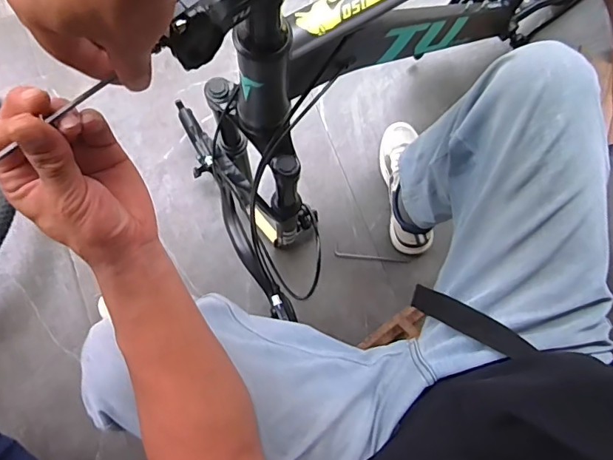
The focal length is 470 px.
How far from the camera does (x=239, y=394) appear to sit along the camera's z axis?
0.426 metres

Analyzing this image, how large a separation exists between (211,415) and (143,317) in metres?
0.103

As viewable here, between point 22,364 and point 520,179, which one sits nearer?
point 520,179

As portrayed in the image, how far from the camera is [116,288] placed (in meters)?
0.357

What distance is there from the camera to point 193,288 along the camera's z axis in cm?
96.5

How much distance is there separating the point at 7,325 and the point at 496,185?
95.8cm

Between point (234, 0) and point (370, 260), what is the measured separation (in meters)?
0.718

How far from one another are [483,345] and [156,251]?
1.178 feet

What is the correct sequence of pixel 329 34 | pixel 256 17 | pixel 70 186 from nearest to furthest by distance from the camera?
pixel 70 186 → pixel 256 17 → pixel 329 34

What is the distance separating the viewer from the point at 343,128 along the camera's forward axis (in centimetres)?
102.9

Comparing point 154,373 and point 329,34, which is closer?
point 154,373

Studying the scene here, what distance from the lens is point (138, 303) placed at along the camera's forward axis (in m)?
0.365

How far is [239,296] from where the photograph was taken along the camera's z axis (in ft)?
3.147

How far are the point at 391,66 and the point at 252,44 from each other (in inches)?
29.44

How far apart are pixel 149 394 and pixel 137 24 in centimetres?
28.3

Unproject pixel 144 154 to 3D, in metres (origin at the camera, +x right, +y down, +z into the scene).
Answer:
(-0.350, -0.164, 1.014)

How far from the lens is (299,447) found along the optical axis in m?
0.472

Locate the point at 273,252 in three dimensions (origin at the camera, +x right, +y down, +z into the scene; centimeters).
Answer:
(-6.6, 4.6, 95.8)

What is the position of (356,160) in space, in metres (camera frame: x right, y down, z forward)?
(0.108, -0.150, 1.018)

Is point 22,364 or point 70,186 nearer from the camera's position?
point 70,186

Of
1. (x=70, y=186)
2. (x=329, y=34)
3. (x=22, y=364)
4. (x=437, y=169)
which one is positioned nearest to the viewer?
(x=70, y=186)

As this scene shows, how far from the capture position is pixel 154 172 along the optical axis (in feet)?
3.315

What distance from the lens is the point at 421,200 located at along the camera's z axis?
2.734 feet
